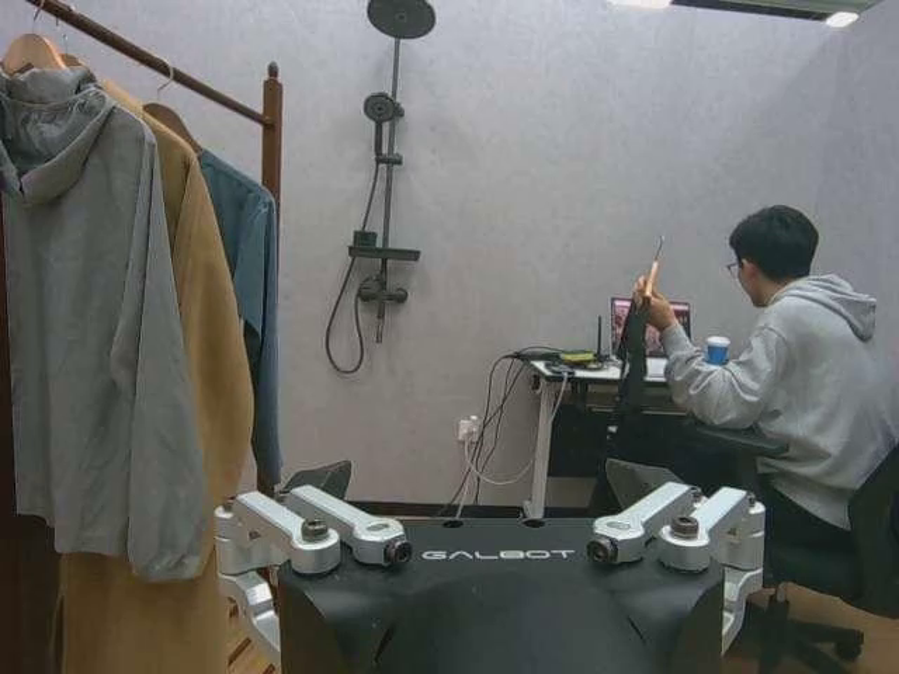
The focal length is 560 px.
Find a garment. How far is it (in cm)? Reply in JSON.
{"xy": [809, 379], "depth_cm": 125.7}
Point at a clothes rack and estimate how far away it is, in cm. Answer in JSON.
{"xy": [17, 530], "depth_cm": 81.3}
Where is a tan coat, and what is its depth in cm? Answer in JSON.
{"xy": [127, 625], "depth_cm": 86.2}
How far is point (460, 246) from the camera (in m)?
2.226
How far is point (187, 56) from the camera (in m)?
2.055
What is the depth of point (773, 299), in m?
1.363
